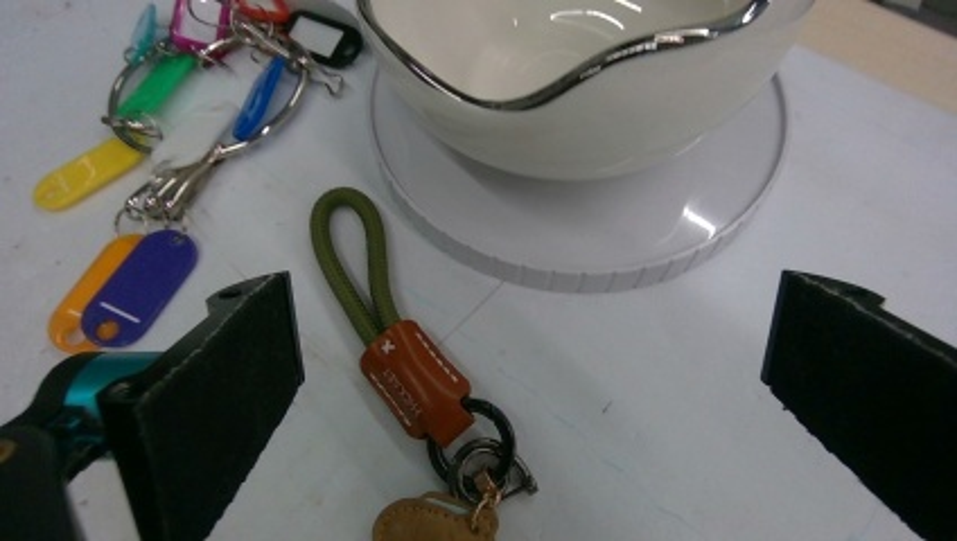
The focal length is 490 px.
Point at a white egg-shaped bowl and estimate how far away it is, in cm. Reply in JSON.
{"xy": [569, 89], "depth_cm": 11.1}
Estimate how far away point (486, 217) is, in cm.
17.5
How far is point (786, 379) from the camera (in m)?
0.089
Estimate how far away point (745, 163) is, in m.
0.180
